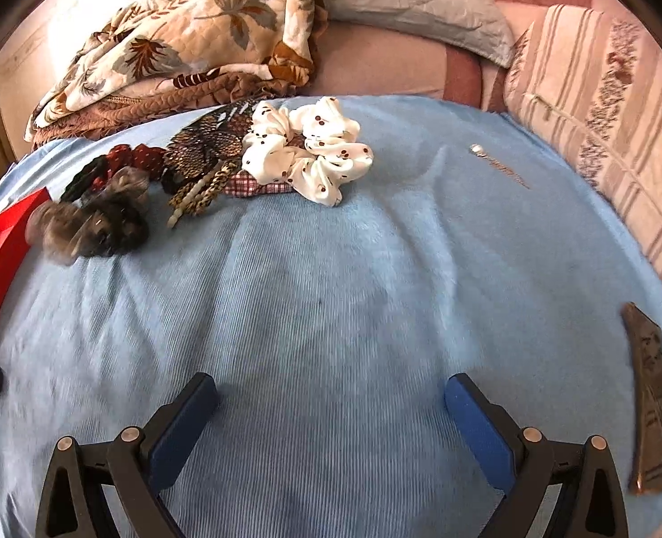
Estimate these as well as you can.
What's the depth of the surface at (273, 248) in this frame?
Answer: 16.0 centimetres
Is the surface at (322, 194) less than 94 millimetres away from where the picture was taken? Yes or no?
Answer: No
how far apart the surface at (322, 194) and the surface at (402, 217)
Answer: 5.6 centimetres
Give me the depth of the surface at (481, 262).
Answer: 15.4 centimetres
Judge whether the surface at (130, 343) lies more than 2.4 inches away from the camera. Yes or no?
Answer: Yes
